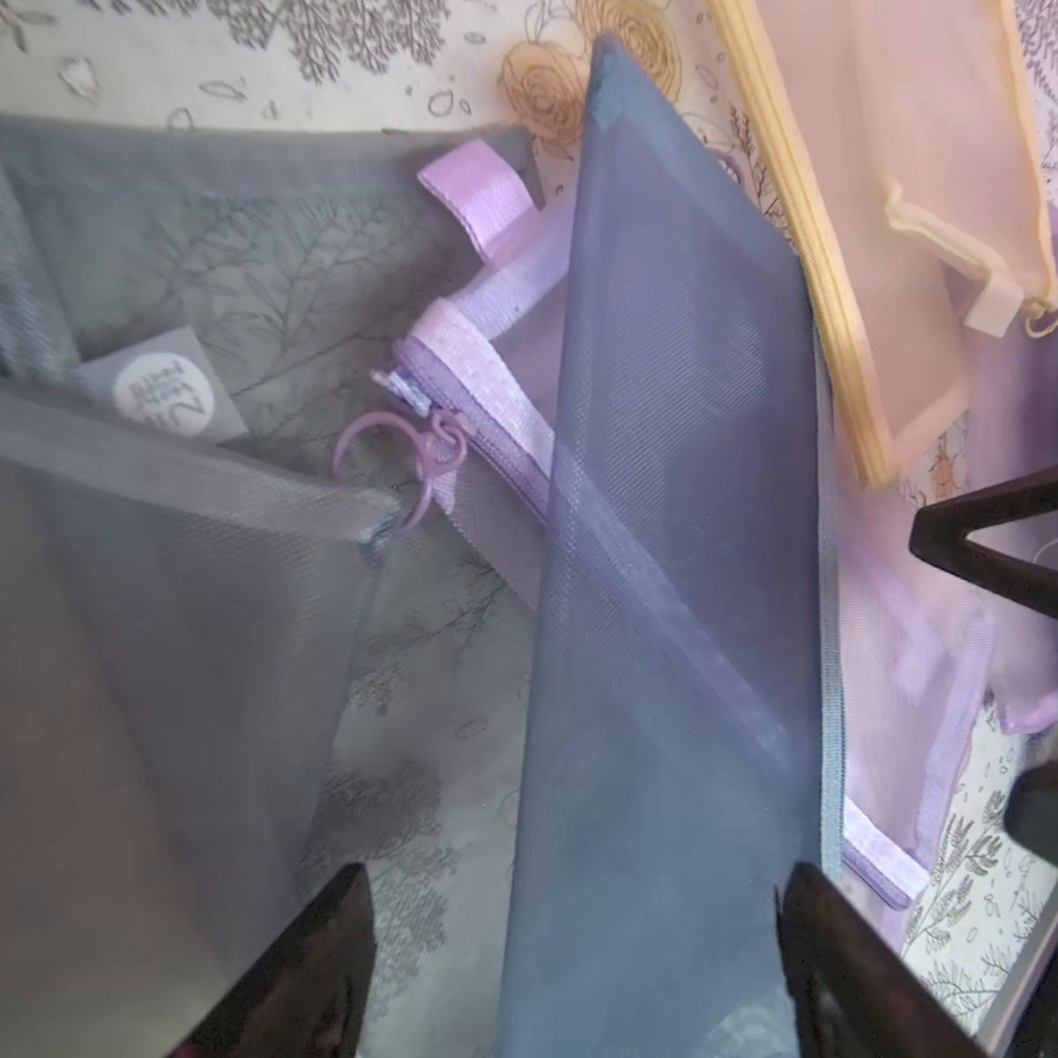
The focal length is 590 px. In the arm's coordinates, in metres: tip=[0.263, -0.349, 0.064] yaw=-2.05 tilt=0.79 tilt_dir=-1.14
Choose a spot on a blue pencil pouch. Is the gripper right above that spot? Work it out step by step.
Blue pencil pouch: pixel (675, 548)
Going straight down, the gripper lands at: (475, 806)
Offset right in the image ≈ 0.042 m
Offset up in the image ≈ 0.056 m
Image right, in the arm's axes = (cos(yaw), sin(yaw)) = (cos(-2.05), sin(-2.05)) = (-0.461, -0.887)
Image up, in the arm's axes = (-sin(yaw), cos(yaw)) = (0.887, -0.461)
Move = offset right * image right + offset up * image up = 0.042 * (-0.461, -0.887) + 0.056 * (0.887, -0.461) = (0.030, -0.063) m
New position = tip + move = (0.263, -0.349) + (0.030, -0.063) = (0.293, -0.412) m
Length of the move = sqrt(0.030^2 + (-0.063)^2) = 0.070 m
Lined up (within 0.02 m)? 0.070 >= 0.02, so no
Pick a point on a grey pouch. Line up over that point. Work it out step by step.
Grey pouch: pixel (35, 641)
Going straight down, the gripper lands at: (475, 806)
Offset right in the image ≈ -0.079 m
Offset up in the image ≈ 0.037 m
Image right, in the arm's axes = (cos(yaw), sin(yaw)) = (cos(-2.05), sin(-2.05)) = (-0.461, -0.887)
Image up, in the arm's axes = (-sin(yaw), cos(yaw)) = (0.887, -0.461)
Move = offset right * image right + offset up * image up = -0.079 * (-0.461, -0.887) + 0.037 * (0.887, -0.461) = (0.069, 0.053) m
New position = tip + move = (0.263, -0.349) + (0.069, 0.053) = (0.332, -0.296) m
Length of the move = sqrt(0.069^2 + 0.053^2) = 0.087 m
Lined up before moving (within 0.02 m)? 0.087 >= 0.02, so no
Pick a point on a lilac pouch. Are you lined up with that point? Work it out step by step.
Lilac pouch: pixel (494, 367)
Going straight down, the gripper lands at: (475, 806)
Offset right in the image ≈ -0.009 m (as if seen from straight overhead; perspective puts the point's pixel right of the landing spot)
Offset up in the image ≈ 0.085 m
Image right, in the arm's axes = (cos(yaw), sin(yaw)) = (cos(-2.05), sin(-2.05)) = (-0.461, -0.887)
Image up, in the arm's axes = (-sin(yaw), cos(yaw)) = (0.887, -0.461)
Move = offset right * image right + offset up * image up = -0.009 * (-0.461, -0.887) + 0.085 * (0.887, -0.461) = (0.080, -0.031) m
New position = tip + move = (0.263, -0.349) + (0.080, -0.031) = (0.343, -0.380) m
Length of the move = sqrt(0.080^2 + (-0.031)^2) = 0.086 m
Lined up (within 0.02 m)? 0.086 >= 0.02, so no
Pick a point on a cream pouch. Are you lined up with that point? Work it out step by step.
Cream pouch: pixel (925, 164)
Going straight down, the gripper lands at: (475, 806)
Offset right in the image ≈ 0.159 m
Offset up in the image ≈ 0.197 m
Image right, in the arm's axes = (cos(yaw), sin(yaw)) = (cos(-2.05), sin(-2.05)) = (-0.461, -0.887)
Image up, in the arm's axes = (-sin(yaw), cos(yaw)) = (0.887, -0.461)
Move = offset right * image right + offset up * image up = 0.159 * (-0.461, -0.887) + 0.197 * (0.887, -0.461) = (0.101, -0.232) m
New position = tip + move = (0.263, -0.349) + (0.101, -0.232) = (0.364, -0.581) m
Length of the move = sqrt(0.101^2 + (-0.232)^2) = 0.253 m
Lined up (within 0.02 m)? 0.253 >= 0.02, so no
